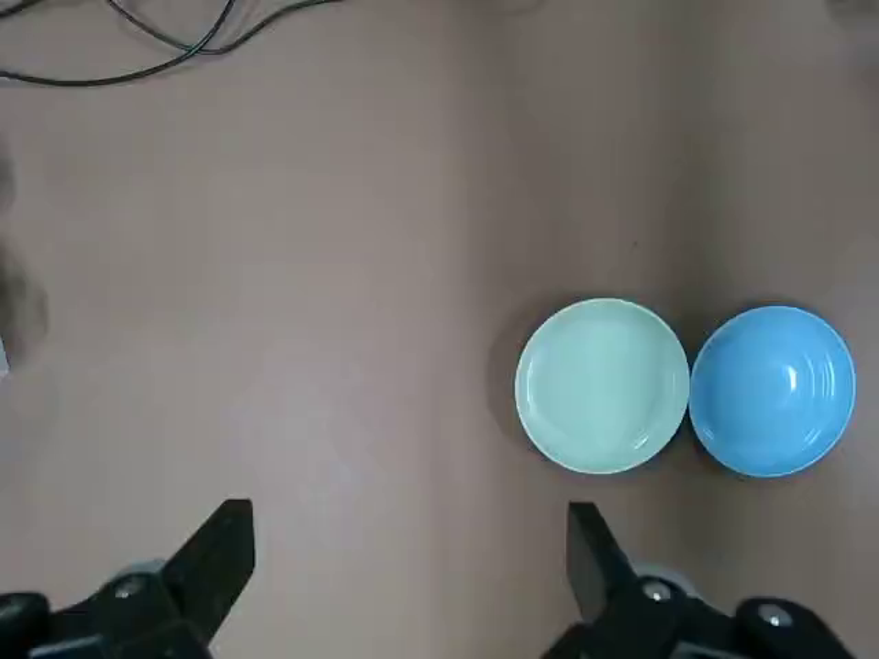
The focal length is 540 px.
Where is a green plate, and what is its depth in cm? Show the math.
Pixel: (602, 374)
Edges: (602, 298), (602, 472)
Apparent size = 472 − 298 = 174 px
Physical size ≈ 20.0 cm
Depth = focal length × physical size / apparent size = 540 × 20.0 / 174 = 62.1 cm
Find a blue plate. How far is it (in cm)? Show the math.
Pixel: (773, 374)
Edges: (772, 306), (772, 475)
Apparent size = 475 − 306 = 169 px
Physical size ≈ 19.7 cm
Depth = focal length × physical size / apparent size = 540 × 19.7 / 169 = 62.9 cm
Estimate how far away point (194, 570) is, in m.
0.108
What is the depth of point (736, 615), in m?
0.096
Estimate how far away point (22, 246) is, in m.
0.593
